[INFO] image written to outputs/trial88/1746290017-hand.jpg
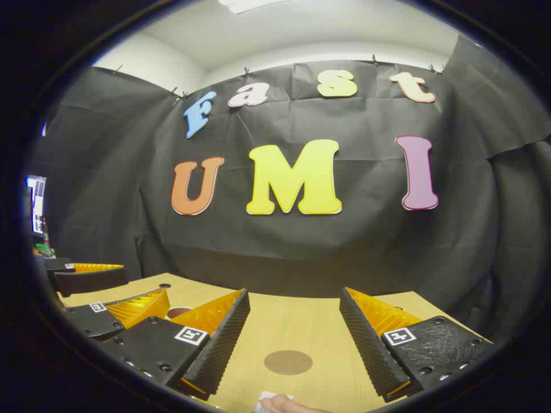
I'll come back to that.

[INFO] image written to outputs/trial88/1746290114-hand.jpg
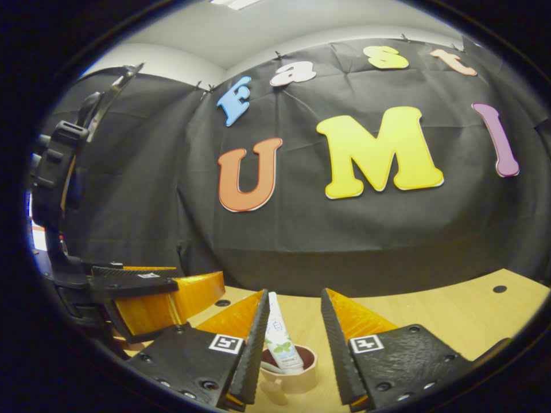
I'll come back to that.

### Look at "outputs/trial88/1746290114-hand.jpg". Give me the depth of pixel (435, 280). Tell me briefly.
The estimated depth of pixel (435, 280) from the camera is 32.9 cm.

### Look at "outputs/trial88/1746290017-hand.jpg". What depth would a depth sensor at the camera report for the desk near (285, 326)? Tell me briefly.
From where the picture was taken, the desk near (285, 326) is about 40.6 cm away.

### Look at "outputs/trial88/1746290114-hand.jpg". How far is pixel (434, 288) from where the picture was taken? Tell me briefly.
Pixel (434, 288) is at a depth of 33.1 cm.

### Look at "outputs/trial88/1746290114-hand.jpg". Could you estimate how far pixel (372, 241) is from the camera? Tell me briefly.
Pixel (372, 241) has a depth from the camera of 43.5 cm.

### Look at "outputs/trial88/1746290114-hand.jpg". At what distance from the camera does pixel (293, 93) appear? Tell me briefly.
Pixel (293, 93) is at a depth of 67.4 cm.

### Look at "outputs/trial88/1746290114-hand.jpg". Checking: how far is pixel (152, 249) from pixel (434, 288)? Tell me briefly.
The distance of pixel (152, 249) from pixel (434, 288) is about 117.6 cm.

